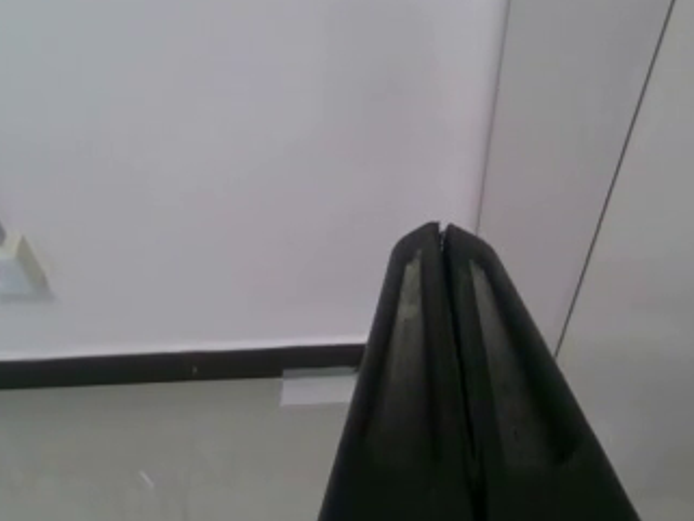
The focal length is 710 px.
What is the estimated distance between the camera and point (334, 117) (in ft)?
2.705

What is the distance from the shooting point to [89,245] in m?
0.974

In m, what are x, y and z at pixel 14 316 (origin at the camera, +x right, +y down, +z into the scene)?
(-0.500, 0.084, 1.086)

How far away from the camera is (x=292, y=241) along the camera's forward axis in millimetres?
978

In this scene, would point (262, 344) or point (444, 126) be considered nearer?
point (444, 126)

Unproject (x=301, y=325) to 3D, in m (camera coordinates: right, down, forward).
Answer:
(-0.072, 0.101, 1.121)

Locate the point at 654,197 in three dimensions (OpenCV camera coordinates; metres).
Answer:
(0.211, -0.044, 0.480)

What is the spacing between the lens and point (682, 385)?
69.2cm

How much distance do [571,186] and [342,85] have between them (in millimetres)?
333

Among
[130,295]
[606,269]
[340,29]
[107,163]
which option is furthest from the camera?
[130,295]

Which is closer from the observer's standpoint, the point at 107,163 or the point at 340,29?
the point at 340,29

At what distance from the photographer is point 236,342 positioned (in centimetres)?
114.9

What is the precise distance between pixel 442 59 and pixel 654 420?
1.487 ft

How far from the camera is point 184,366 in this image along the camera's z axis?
1.184 m

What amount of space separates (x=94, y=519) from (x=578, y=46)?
3.172 feet

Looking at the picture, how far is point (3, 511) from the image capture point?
3.605 ft

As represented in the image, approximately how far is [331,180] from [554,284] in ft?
1.211

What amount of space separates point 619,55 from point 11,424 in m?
1.115

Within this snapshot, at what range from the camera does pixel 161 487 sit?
111.3cm

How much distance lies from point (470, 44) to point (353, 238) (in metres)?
0.323

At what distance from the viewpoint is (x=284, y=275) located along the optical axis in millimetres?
1030

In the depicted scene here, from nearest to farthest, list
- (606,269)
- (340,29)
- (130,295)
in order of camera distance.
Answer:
(606,269) → (340,29) → (130,295)

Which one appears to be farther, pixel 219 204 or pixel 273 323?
pixel 273 323
